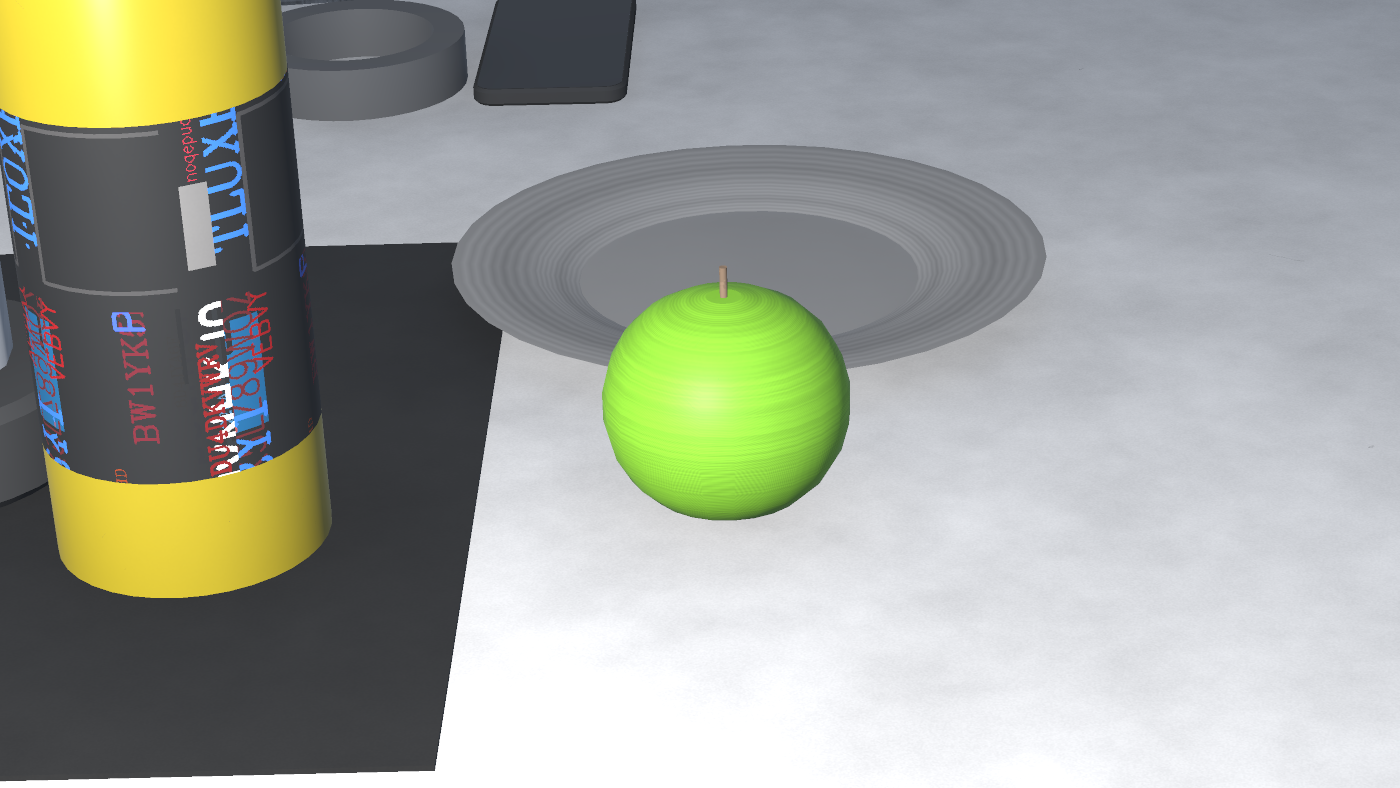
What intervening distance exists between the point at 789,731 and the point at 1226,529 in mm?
181

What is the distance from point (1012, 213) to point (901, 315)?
0.093 metres

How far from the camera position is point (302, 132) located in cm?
121.7

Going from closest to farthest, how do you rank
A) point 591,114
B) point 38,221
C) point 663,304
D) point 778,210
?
point 38,221 → point 663,304 → point 778,210 → point 591,114

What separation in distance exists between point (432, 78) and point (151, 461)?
454 mm

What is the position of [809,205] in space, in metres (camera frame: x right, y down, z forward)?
(0.045, -0.077, 1.101)

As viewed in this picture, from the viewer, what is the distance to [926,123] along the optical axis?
1205mm

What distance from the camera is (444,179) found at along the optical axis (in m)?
1.160

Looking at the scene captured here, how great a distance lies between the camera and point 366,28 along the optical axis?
51.34 inches

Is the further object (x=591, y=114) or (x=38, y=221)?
(x=591, y=114)

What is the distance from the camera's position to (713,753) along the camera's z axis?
2.482ft

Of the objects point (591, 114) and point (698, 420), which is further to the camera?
point (591, 114)

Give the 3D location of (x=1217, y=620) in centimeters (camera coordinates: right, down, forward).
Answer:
(15.6, 6.8, 81.4)

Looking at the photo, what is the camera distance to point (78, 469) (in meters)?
0.829

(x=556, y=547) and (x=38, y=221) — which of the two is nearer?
(x=38, y=221)

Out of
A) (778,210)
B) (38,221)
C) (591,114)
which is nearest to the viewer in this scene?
(38,221)

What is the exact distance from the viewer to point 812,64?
1.282 metres

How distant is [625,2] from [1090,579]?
0.592m

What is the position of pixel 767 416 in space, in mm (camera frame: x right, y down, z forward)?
(21, 7, 836)

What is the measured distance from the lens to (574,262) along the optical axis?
1056 millimetres

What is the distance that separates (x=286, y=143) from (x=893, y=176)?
0.360m

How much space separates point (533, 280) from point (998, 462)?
0.699 ft

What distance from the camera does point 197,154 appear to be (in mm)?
782
